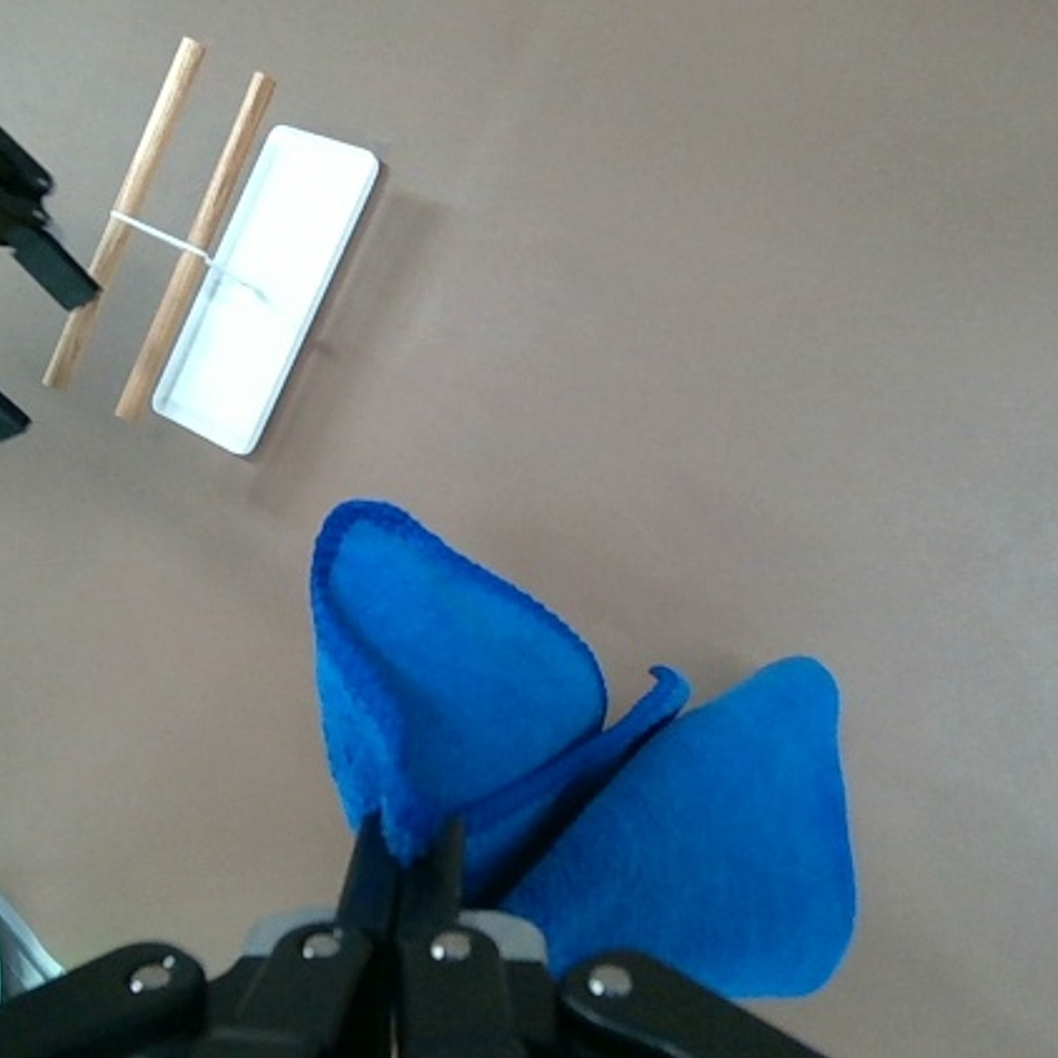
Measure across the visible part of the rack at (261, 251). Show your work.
Actual size ~ 23.8 cm
Edge pixels: (147, 412), (269, 134)
Apparent size = sqrt((269 - 147)**2 + (412 - 134)**2) = 304 px
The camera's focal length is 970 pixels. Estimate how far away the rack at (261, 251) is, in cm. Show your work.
Distance = focal length * actual size / apparent size = 970 * 23.8 / 304 = 75.9 cm
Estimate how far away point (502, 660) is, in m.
0.19
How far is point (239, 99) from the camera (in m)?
0.78
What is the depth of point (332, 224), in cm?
71.7
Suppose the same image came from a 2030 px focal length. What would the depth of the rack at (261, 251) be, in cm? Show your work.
Distance = focal length * actual size / apparent size = 2030 * 23.8 / 304 = 158.9 cm
